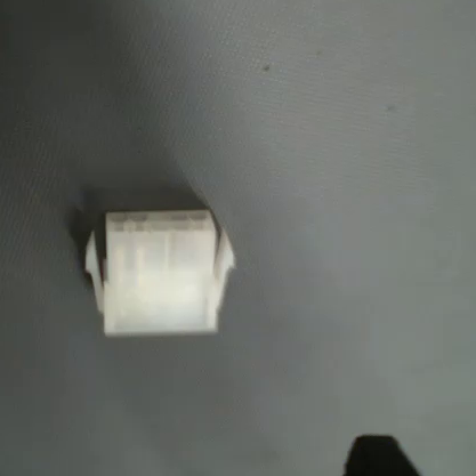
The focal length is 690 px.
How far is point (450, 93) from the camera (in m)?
0.149
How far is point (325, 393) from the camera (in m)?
0.183
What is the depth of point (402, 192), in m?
0.158
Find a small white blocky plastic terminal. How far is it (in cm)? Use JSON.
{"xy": [160, 283], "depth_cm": 15.2}
